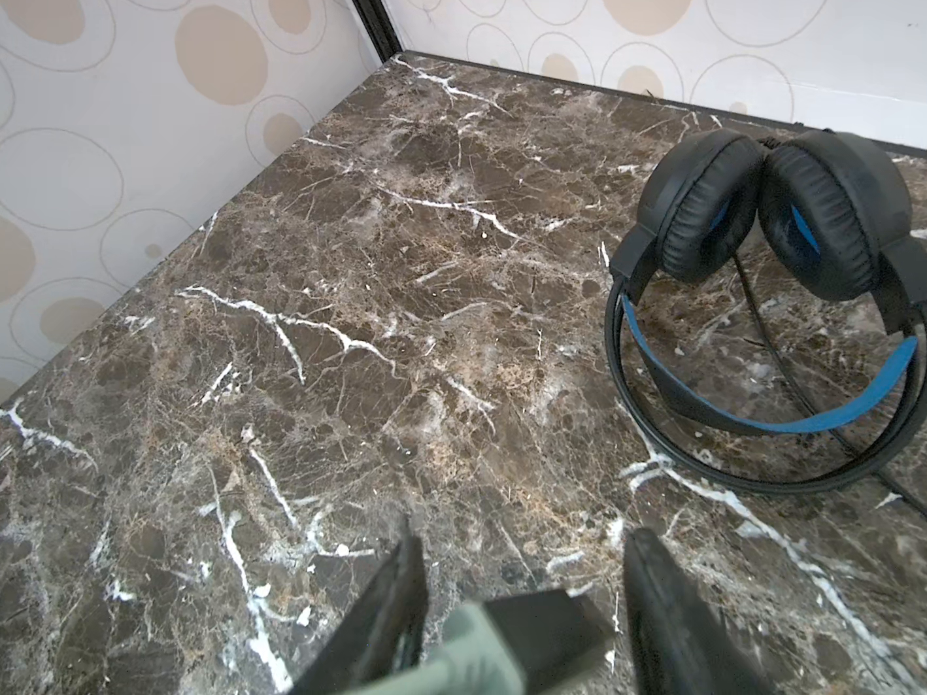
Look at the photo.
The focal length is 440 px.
<question>What left-right shift would put the TCP in line with the dark block at <552, 628>? Give it in m.</question>
<answer>right 0.005 m</answer>
<question>How far away is the black headset at <825, 223> from the hand's fingertips? Give it in m.</question>
<answer>0.249 m</answer>
